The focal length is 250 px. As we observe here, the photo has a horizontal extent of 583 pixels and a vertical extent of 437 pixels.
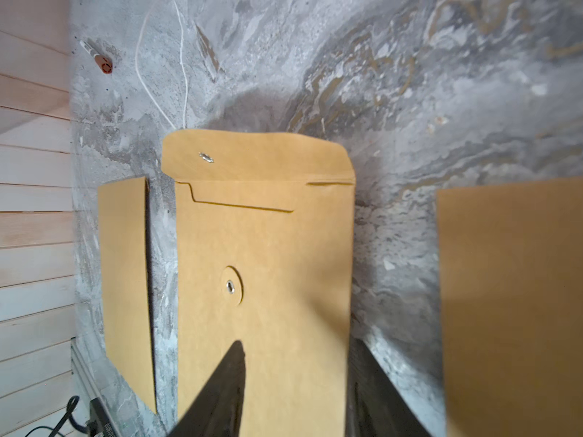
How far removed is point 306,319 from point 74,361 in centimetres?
72.0

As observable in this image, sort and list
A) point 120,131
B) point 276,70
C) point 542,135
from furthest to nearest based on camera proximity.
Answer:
point 120,131, point 276,70, point 542,135

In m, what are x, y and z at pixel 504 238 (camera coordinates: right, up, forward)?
(0.066, -0.006, 0.074)

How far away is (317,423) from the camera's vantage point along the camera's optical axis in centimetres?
12.3

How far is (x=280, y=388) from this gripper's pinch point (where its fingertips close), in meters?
0.060

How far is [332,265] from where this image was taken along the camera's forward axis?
0.114 metres

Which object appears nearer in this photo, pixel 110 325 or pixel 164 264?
pixel 164 264

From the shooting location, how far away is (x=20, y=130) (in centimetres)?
48.1

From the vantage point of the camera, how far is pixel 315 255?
0.393ft

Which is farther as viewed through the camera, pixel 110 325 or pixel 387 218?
pixel 110 325

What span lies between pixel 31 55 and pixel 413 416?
0.753m

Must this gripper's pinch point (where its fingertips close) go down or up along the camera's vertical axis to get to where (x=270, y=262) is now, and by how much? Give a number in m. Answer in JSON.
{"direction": "up", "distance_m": 0.027}

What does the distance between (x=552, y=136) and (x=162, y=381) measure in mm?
333

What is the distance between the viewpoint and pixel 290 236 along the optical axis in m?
0.128

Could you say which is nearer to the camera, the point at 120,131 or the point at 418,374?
the point at 418,374

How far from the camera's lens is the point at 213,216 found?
0.173 meters

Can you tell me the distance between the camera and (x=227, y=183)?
0.159 meters

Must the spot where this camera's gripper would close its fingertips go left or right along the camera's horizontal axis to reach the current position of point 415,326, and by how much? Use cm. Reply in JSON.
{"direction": "right", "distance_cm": 4.5}

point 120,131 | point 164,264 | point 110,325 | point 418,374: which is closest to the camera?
point 418,374

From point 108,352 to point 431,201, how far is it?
469mm

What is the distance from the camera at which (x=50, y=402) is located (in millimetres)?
566

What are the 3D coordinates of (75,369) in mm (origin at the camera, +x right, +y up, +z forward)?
(-478, -313, 562)

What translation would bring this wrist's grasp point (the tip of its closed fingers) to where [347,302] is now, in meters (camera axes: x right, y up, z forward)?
(0.021, 0.015, 0.014)

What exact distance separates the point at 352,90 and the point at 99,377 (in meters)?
0.571

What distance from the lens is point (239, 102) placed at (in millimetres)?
158

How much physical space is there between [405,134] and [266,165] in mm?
67

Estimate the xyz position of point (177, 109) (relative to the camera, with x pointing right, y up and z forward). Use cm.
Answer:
(-9.7, 8.7, 21.2)
